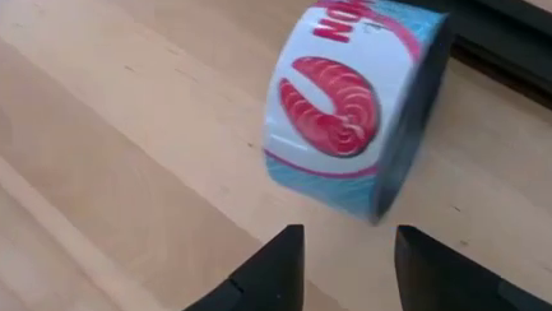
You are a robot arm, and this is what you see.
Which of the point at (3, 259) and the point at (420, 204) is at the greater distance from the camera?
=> the point at (3, 259)
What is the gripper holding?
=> nothing
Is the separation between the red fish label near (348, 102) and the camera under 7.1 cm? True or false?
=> false
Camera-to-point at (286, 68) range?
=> approx. 10.7 cm
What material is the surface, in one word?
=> wood
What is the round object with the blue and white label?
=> a tin can
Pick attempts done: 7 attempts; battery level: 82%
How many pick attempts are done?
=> 7 attempts
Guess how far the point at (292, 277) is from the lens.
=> approx. 7.4 cm
